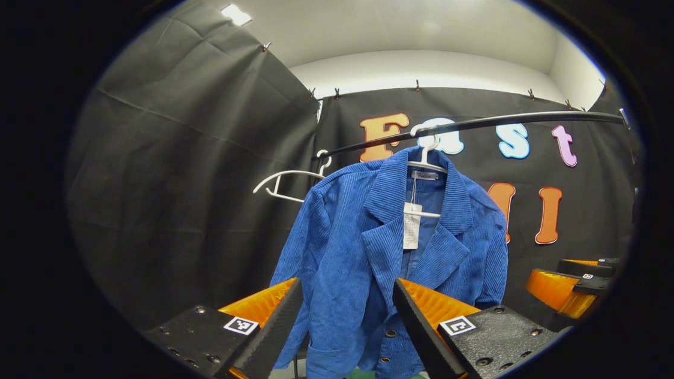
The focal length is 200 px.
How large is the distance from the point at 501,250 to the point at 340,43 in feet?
7.064

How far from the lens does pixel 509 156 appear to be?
60.8 centimetres

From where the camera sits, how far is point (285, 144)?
92.8cm

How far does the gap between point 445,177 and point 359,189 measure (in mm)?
158

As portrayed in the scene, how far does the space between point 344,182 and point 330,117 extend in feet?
3.058

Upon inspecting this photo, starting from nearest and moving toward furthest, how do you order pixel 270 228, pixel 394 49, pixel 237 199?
pixel 237 199, pixel 270 228, pixel 394 49

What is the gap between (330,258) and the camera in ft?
0.939

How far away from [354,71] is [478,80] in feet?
3.719

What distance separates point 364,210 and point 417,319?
0.748 ft

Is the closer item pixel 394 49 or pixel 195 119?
pixel 195 119

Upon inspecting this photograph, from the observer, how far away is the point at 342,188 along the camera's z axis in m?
0.317

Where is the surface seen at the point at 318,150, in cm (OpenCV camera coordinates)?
(-11.4, -26.4, 111.2)

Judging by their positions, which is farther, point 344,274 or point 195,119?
point 195,119

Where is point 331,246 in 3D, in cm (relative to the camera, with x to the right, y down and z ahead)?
(-0.9, 10.4, 29.4)

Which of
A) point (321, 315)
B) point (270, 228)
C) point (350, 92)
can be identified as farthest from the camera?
point (350, 92)

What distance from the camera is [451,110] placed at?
793 mm

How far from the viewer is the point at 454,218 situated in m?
0.255

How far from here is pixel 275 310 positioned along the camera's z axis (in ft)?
0.296

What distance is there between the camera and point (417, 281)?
0.253 metres

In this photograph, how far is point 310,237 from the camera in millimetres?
325

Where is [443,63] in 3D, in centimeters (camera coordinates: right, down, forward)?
(93.2, -129.9, 117.2)

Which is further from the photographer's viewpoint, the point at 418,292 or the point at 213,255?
the point at 213,255

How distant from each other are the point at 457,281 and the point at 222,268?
777 mm
